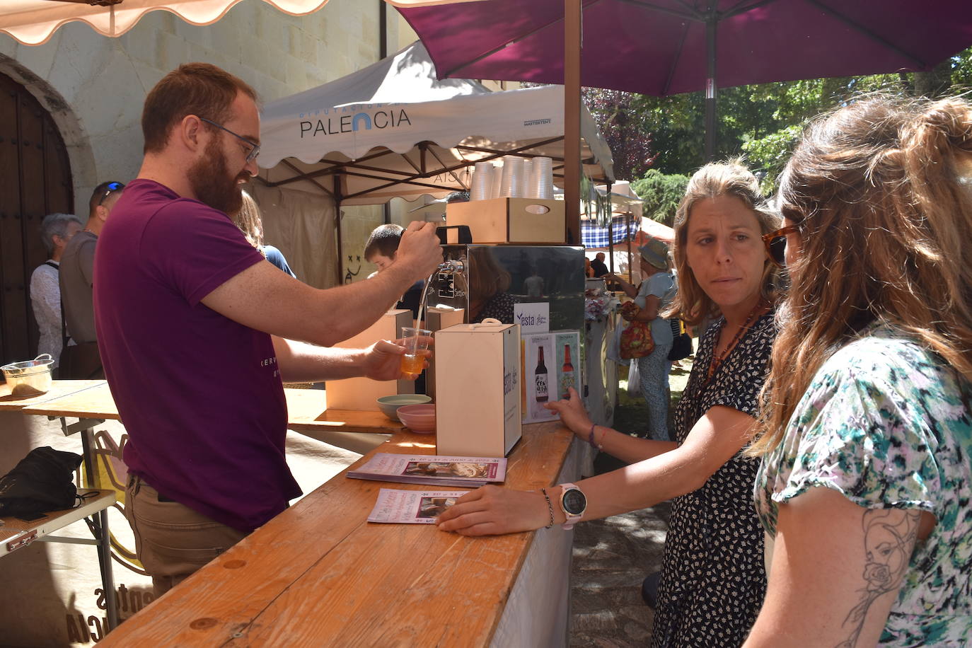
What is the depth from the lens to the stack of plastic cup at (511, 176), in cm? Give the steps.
Opposite edges: (513, 156), (511, 197)
Real size parallel to the image plane ≈ 15.8 cm
Apparent size = √((513 - 511)² + (197 - 156)²) = 41 px
Focal length ≈ 680 px
Depth = focal length · real size / apparent size = 680 · 15.8 / 41 = 262.0 cm
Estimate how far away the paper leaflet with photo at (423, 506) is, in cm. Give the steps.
Opposite edges: (379, 490), (467, 492)
Real size parallel to the image plane ≈ 20.1 cm
Apparent size = √((467 - 379)² + (492 - 490)²) = 88 px
Depth = focal length · real size / apparent size = 680 · 20.1 / 88 = 155.3 cm
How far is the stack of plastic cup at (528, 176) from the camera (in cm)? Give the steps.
Opposite edges: (528, 159), (527, 198)
Real size parallel to the image plane ≈ 15.1 cm
Apparent size = √((528 - 527)² + (198 - 159)²) = 39 px
Depth = focal length · real size / apparent size = 680 · 15.1 / 39 = 263.3 cm
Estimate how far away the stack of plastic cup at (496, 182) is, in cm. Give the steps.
Opposite edges: (498, 162), (496, 198)
Real size parallel to the image plane ≈ 14.2 cm
Apparent size = √((498 - 496)² + (198 - 162)²) = 36 px
Depth = focal length · real size / apparent size = 680 · 14.2 / 36 = 268.2 cm
